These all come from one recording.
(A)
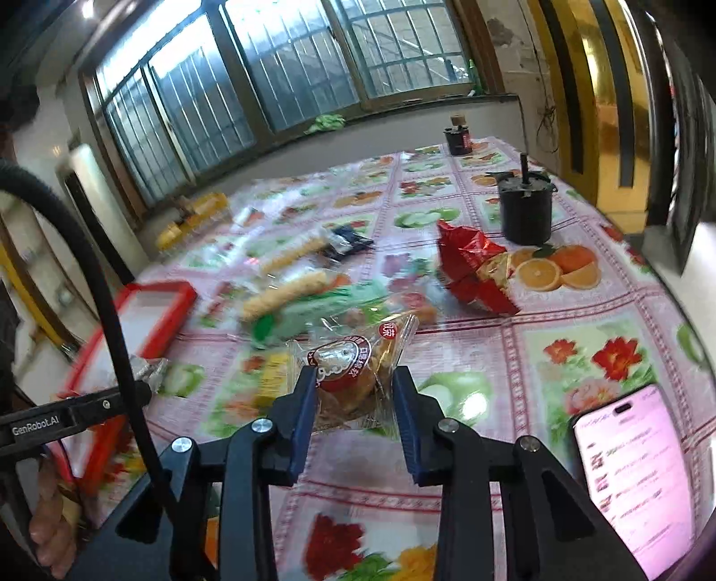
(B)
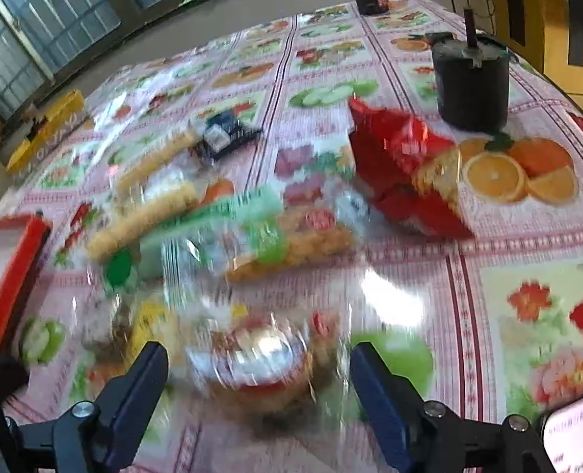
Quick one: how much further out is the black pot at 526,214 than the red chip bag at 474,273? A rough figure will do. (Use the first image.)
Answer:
45 mm
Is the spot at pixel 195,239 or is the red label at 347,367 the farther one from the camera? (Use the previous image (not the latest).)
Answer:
the spot at pixel 195,239
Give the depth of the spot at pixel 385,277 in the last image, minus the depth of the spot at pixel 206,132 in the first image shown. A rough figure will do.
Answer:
-1251 mm
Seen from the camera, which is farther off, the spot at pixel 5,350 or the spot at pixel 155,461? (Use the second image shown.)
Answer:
the spot at pixel 5,350
